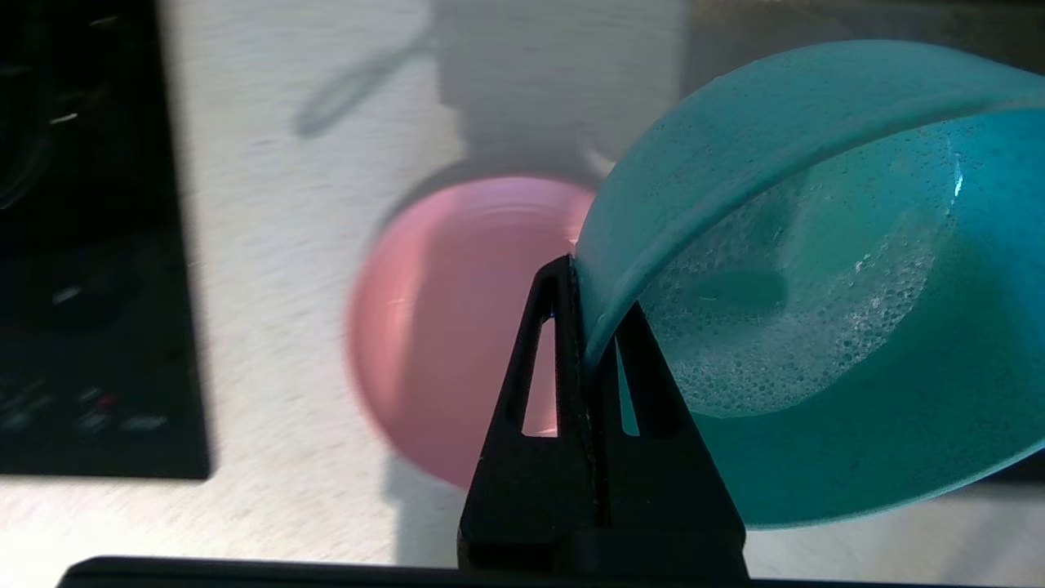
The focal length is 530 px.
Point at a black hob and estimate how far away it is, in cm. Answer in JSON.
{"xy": [90, 246], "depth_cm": 30.6}
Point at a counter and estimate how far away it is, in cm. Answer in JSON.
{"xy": [278, 246], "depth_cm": 31.2}
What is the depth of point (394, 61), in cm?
28.6
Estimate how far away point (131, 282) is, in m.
0.314
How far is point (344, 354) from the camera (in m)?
0.336
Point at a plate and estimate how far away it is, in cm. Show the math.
Pixel: (456, 326)
Opposite edges: (387, 439), (503, 177)
Size in pixels = √((503 - 387)² + (439 - 177)²) = 287 px
Actual size ≈ 16.7 cm
Distance = focal length · actual size / size in pixels = 530 · 16.7 / 287 = 30.8 cm
